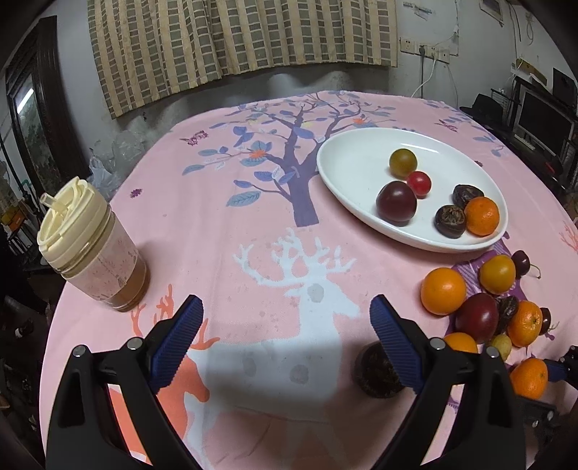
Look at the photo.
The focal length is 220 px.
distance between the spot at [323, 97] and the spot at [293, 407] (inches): 25.3
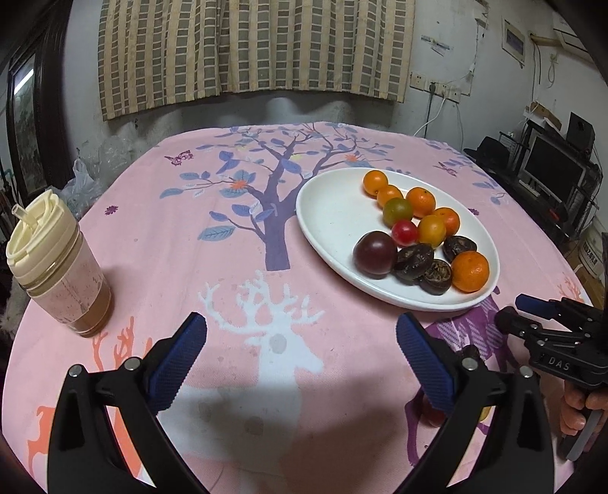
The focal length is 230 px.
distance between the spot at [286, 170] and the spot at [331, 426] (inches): 14.2
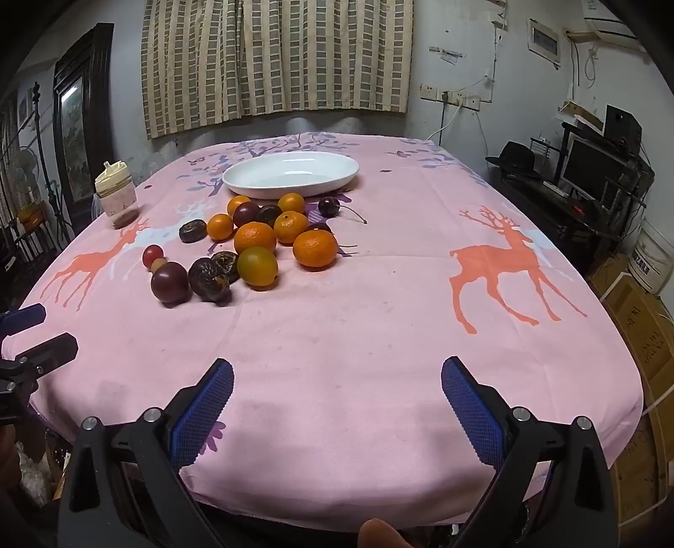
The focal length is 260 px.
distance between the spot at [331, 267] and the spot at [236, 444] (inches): 7.3
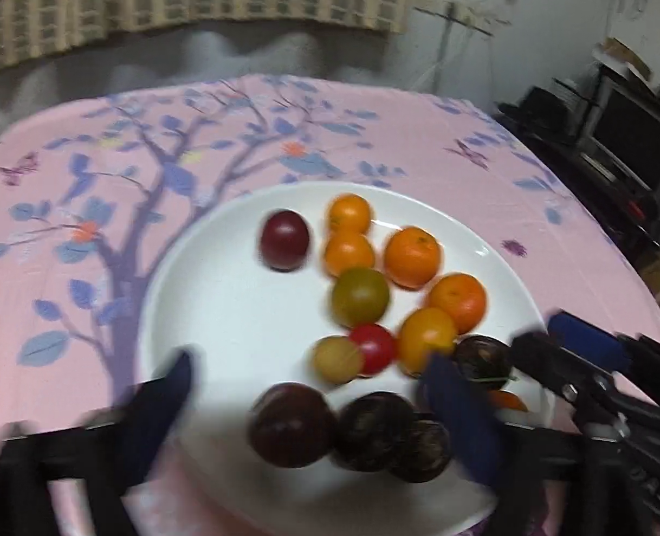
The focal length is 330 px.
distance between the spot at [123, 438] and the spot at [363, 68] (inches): 43.2
